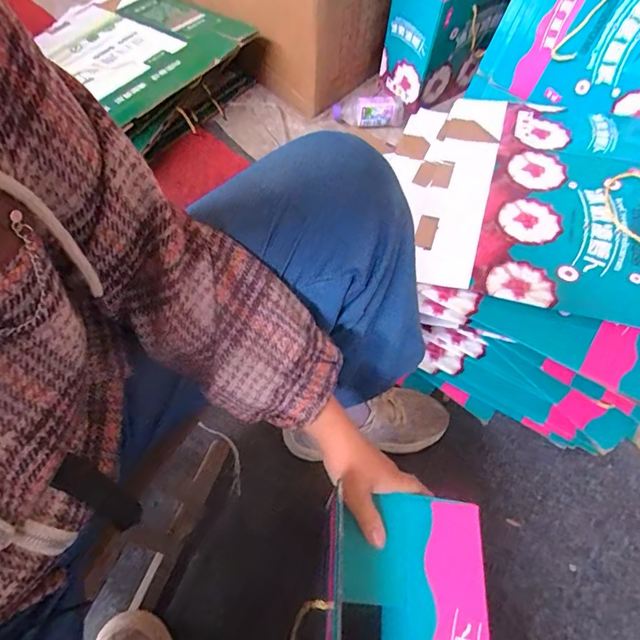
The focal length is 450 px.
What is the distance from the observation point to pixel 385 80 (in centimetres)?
114.1

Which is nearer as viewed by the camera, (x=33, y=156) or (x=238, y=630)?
(x=33, y=156)

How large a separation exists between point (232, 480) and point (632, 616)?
23.66 inches

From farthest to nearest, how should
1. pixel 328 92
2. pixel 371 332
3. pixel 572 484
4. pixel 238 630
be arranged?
pixel 328 92 → pixel 572 484 → pixel 238 630 → pixel 371 332

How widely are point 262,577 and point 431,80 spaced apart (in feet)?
3.493

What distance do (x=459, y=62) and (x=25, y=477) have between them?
3.940 ft

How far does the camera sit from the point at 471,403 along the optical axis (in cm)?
74.1

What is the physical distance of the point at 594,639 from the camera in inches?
24.65

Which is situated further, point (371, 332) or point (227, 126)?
point (227, 126)

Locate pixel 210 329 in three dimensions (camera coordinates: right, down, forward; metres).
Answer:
(-0.082, 0.007, 0.341)

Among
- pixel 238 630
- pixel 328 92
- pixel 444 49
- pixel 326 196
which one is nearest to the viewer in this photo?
pixel 326 196

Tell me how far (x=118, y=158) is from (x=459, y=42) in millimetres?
1022

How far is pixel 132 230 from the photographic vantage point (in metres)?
0.297

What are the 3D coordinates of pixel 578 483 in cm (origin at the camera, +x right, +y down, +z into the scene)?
(40.4, 25.5, 70.9)

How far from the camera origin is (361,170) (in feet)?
1.215

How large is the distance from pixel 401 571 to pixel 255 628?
346 millimetres

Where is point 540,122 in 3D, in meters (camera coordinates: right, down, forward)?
(0.402, -0.360, 0.828)

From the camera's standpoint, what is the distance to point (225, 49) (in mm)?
933

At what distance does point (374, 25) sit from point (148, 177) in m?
0.993

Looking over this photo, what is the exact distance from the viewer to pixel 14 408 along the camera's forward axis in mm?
248

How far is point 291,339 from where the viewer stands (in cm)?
35.9

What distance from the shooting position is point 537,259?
26.36 inches

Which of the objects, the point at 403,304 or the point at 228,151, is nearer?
the point at 403,304
